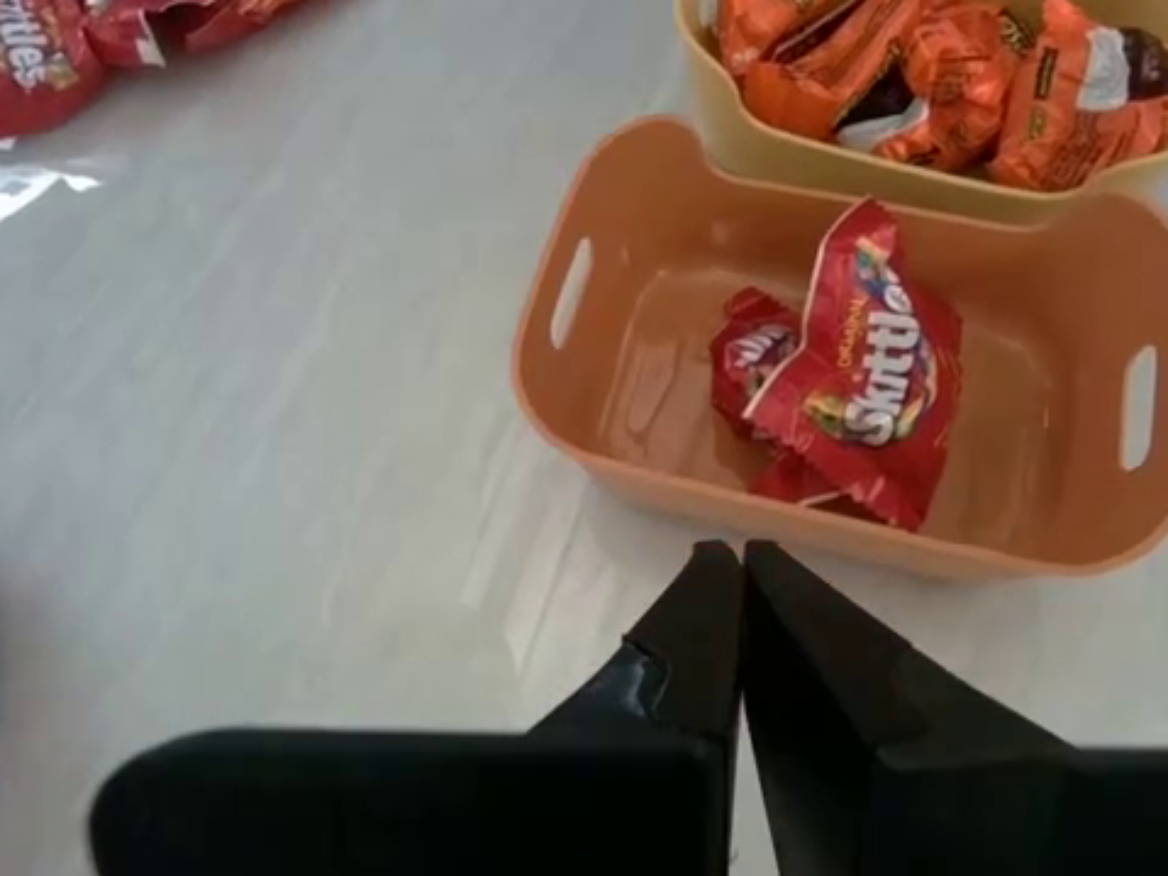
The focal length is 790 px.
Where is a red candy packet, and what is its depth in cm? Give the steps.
Location: (854, 403)
Opposite edges: (803, 325), (958, 397)
Size in pixels = √((958 - 803)² + (397 - 325)²) = 171 px
Actual size ≈ 4.6 cm
Depth = focal length · actual size / size in pixels = 790 · 4.6 / 171 = 21.3 cm
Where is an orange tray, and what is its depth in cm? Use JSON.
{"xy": [1069, 291], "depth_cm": 22.0}
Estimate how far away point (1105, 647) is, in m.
0.212
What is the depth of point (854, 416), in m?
0.201
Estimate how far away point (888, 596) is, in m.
0.222
